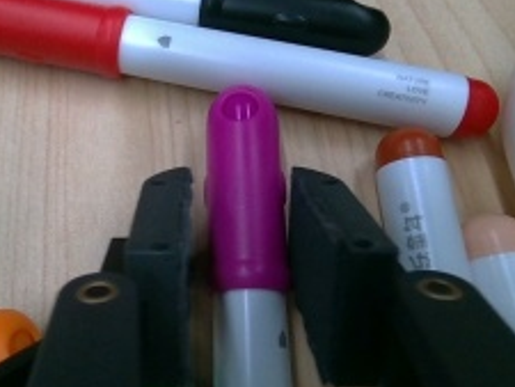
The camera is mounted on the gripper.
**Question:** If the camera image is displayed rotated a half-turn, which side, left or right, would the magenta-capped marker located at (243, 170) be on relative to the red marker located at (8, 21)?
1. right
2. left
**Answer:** 2

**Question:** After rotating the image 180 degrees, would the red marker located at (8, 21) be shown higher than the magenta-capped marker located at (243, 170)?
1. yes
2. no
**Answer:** 2

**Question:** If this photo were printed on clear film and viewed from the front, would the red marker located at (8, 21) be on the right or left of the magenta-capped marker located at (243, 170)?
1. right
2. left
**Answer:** 2

